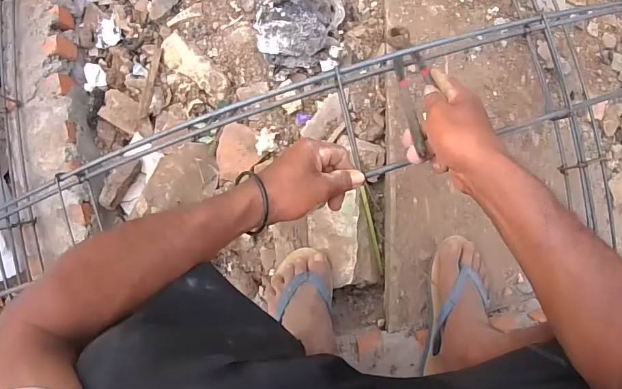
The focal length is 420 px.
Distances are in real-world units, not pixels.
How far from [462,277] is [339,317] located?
0.25 meters

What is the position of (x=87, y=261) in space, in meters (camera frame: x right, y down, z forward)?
(-0.166, 0.050, 0.278)

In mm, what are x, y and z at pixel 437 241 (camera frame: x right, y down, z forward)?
(219, 80, 701)

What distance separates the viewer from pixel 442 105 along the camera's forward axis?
386 mm

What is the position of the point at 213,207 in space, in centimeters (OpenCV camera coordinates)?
(-8.7, 1.1, 36.8)

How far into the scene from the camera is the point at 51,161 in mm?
668

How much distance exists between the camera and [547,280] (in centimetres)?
30.5

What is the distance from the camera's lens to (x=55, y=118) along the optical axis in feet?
2.21

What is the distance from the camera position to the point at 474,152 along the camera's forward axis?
1.128ft

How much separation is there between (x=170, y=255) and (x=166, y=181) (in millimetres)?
432

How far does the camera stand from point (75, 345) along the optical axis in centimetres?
25.0

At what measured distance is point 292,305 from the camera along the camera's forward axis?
2.126 ft

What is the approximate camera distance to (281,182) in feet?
1.32

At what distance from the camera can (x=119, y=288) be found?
11.22 inches

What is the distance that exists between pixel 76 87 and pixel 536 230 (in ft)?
2.65
